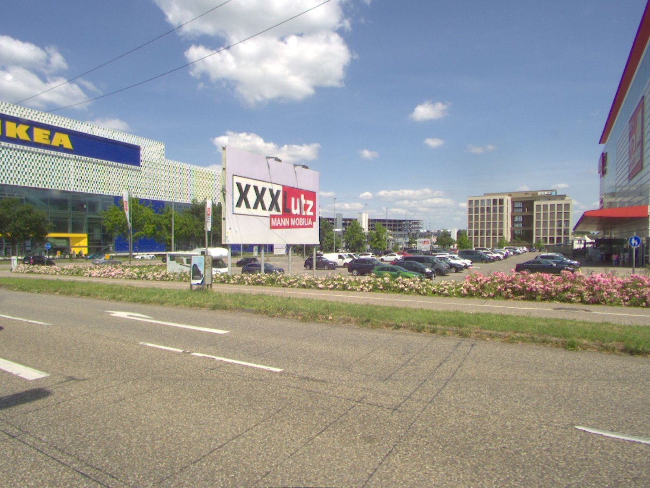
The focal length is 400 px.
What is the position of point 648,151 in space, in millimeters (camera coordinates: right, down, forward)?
(35544, -9804, 46469)

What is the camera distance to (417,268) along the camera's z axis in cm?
3580

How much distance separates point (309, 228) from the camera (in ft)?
77.0

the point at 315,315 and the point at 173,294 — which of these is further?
the point at 173,294

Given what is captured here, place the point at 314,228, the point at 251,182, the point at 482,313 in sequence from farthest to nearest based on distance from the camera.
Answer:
the point at 314,228, the point at 251,182, the point at 482,313

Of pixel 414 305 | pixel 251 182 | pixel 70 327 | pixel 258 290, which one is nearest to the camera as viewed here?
pixel 70 327

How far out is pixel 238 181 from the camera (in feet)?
59.8

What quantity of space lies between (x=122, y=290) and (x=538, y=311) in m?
12.4

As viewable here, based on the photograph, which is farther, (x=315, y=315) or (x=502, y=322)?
(x=315, y=315)

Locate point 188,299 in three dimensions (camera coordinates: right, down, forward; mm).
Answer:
(-3886, 1530, 11113)

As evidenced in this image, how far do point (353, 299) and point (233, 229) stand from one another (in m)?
8.42

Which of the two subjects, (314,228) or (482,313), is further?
(314,228)

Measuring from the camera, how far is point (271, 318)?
9.30 metres

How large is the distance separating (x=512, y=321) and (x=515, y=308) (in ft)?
8.31

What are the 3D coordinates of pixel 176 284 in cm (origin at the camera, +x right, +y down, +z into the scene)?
(-634, 163, 1663)

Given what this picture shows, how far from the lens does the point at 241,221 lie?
60.4 feet

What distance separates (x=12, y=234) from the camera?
70.6 metres

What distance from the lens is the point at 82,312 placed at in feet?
31.7

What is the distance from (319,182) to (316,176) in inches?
18.4

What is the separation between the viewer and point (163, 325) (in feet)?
26.7

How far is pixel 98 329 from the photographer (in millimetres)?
7607

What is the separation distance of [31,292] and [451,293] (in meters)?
15.4

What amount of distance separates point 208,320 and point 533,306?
8252 millimetres
